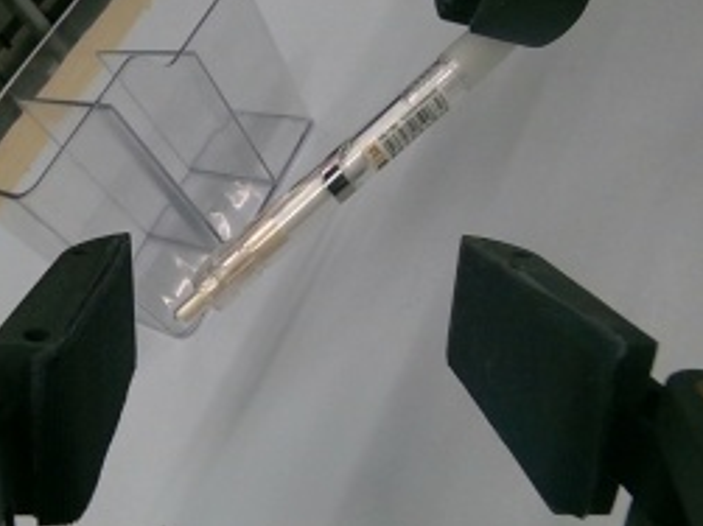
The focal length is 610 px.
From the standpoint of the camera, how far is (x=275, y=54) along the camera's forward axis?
261 millimetres

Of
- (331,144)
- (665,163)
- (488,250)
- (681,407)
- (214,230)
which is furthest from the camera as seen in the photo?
(331,144)

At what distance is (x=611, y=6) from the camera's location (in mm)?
281

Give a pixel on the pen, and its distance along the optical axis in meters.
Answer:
(331, 188), 0.155 meters

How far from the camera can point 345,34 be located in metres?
0.329

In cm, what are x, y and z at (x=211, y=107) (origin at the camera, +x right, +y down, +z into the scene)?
(-5.5, -6.1, 23.2)

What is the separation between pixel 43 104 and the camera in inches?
8.29

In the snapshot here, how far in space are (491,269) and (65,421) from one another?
0.219 ft

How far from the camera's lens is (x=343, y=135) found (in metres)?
0.289

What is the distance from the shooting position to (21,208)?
17.9 cm

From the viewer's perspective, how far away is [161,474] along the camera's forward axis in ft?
0.726

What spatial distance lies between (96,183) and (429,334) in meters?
0.127

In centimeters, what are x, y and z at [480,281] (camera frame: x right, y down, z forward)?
(2.0, 0.3, 10.3)

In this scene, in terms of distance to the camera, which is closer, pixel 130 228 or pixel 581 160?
pixel 130 228

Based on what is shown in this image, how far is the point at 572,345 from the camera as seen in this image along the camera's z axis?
8.3 cm

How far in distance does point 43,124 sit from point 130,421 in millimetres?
124

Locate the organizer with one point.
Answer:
(124, 149)

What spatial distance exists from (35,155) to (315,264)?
120mm

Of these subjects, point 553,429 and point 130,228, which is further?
point 130,228
